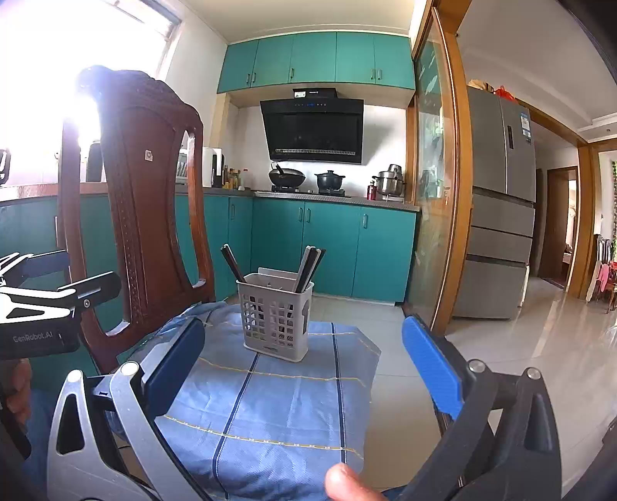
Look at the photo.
How much farther than the spot at pixel (154, 364) is the spot at pixel (499, 240) from the camera? Use feet. Answer: 4.2
how far apart the spot at pixel (351, 221) and the spot at pixel (295, 136)
Use feet. Answer: 3.2
Please estimate how far the spot at pixel (154, 364) lies from the spot at pixel (369, 175). Use feet. Answer: 7.5
